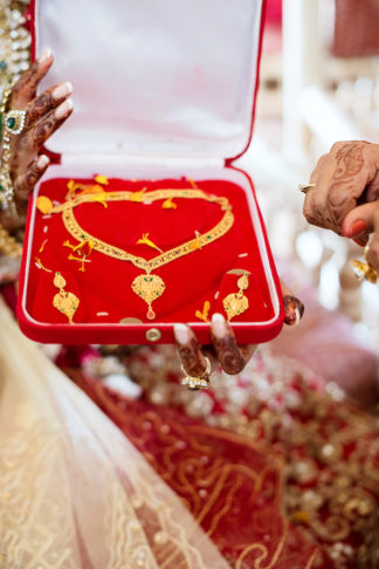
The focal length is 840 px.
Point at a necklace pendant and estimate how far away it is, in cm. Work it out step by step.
Location: (149, 290)
Endpoints: (146, 273), (153, 319)
Span in pixels = sqrt((153 - 146)^2 + (319 - 273)^2) = 47 px
Actual span: about 3.4 cm
Distance = focal length * actual span / span in pixels = 840 * 3.4 / 47 = 60.8 cm
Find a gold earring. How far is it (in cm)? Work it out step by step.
Location: (64, 299)
Endpoints: (55, 273), (73, 323)
Span in pixels = sqrt((73 - 55)^2 + (323 - 273)^2) = 53 px
Actual span: about 3.8 cm
Distance = focal length * actual span / span in pixels = 840 * 3.8 / 53 = 60.2 cm
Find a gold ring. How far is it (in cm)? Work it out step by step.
Location: (198, 379)
Endpoints: (181, 384), (211, 368)
Span in pixels = sqrt((211 - 181)^2 + (384 - 368)^2) = 34 px
Actual span: about 2.3 cm
Distance = focal length * actual span / span in pixels = 840 * 2.3 / 34 = 56.8 cm
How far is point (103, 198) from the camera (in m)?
0.678
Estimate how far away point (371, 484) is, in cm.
85.6
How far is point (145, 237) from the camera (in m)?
0.657
